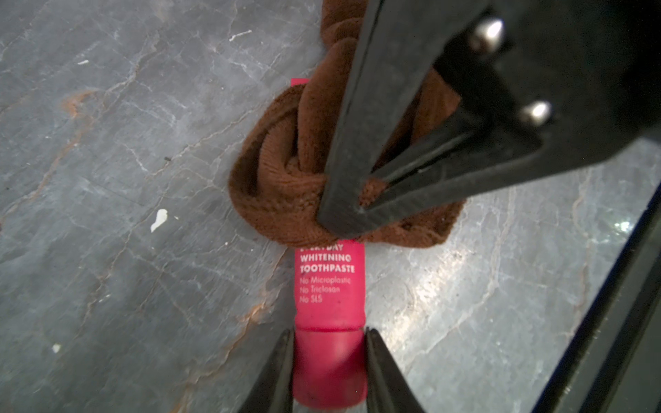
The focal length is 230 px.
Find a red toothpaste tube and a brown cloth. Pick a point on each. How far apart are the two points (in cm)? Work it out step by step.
Red toothpaste tube: pixel (329, 382), depth: about 7.7 cm
Brown cloth: pixel (276, 177), depth: about 8.4 cm
Gap in the image plane: about 6.8 cm
Depth gap = 8.4 - 7.7 = 0.7 cm
Straight-line distance = sqrt(gap in the image plane^2 + depth gap^2) = sqrt(6.8^2 + 0.7^2) = 6.8 cm
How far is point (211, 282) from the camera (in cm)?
11.3
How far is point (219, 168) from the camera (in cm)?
12.6
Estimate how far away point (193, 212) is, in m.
0.12
